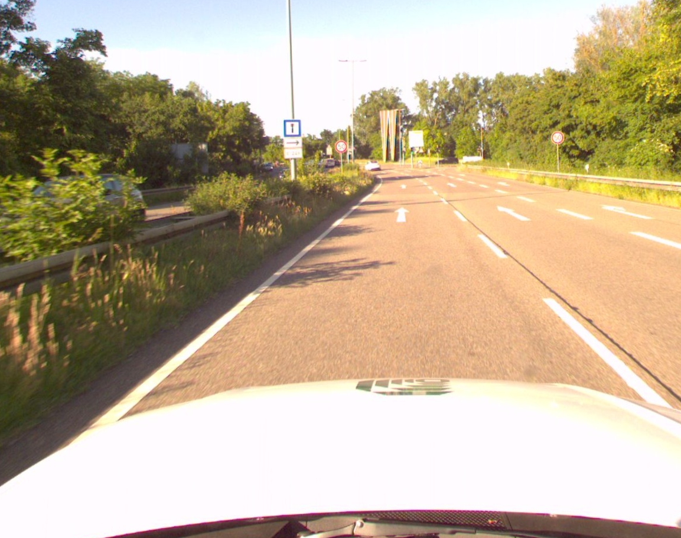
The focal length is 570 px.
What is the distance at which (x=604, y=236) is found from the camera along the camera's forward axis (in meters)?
11.3

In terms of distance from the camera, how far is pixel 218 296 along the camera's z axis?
7.09 metres

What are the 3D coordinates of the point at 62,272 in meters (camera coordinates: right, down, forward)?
(-2.63, -0.01, 5.88)

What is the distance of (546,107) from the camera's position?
148 ft

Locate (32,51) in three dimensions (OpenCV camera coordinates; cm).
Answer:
(-1954, -1376, 3669)

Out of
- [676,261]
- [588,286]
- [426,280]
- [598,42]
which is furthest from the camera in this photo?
[598,42]

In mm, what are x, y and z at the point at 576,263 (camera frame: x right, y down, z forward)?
(3597, -70, 8501)

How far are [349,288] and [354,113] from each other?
42.4 metres

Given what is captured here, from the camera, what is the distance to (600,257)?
8.82 meters

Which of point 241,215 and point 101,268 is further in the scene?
point 241,215

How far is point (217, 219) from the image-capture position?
10.7 m

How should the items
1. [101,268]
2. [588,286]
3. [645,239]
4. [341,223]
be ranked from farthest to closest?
[341,223], [645,239], [588,286], [101,268]

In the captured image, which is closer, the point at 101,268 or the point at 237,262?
the point at 101,268

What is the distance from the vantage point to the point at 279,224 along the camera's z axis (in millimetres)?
12035

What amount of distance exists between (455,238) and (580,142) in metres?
31.9

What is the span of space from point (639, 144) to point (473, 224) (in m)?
18.8

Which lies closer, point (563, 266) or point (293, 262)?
point (563, 266)

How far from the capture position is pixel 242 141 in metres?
60.9

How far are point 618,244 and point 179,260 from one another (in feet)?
24.8

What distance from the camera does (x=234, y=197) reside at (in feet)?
36.5

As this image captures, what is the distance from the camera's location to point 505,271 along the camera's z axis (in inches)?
315

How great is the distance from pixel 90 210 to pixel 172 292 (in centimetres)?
135

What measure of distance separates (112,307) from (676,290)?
6.09 meters
